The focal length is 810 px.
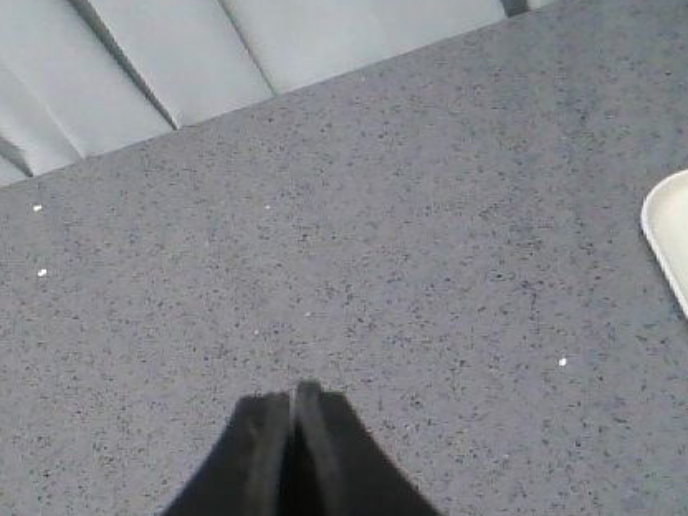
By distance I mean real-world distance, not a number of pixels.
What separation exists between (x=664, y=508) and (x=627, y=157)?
0.22 m

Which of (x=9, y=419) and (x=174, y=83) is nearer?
(x=9, y=419)

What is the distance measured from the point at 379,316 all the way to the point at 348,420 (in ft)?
1.31

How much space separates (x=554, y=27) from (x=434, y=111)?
4.36 inches

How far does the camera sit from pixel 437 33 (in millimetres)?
639

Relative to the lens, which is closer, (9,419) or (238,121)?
(9,419)

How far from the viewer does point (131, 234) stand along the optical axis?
0.61m

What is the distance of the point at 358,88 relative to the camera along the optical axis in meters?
0.64

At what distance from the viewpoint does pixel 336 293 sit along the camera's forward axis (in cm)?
52.1

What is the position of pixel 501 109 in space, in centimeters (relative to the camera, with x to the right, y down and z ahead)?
(11.0, -10.3, 57.7)

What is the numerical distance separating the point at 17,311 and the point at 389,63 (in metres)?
0.34

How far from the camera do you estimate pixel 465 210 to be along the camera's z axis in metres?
0.53

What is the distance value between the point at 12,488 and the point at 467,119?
0.39 metres

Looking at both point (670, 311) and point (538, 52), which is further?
point (538, 52)

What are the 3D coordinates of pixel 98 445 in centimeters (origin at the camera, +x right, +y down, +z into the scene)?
(-15.5, 11.8, 50.3)

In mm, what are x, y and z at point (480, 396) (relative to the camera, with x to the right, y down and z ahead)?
(74, 76, 450)

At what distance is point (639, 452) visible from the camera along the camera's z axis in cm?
40.7

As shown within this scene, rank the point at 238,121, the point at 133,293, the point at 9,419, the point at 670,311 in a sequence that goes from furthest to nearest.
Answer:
the point at 238,121, the point at 133,293, the point at 9,419, the point at 670,311

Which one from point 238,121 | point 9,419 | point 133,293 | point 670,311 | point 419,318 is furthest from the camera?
point 238,121

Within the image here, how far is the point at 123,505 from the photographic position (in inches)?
18.61

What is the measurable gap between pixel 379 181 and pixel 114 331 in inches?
8.38

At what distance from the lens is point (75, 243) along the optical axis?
2.051ft

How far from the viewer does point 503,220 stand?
518mm
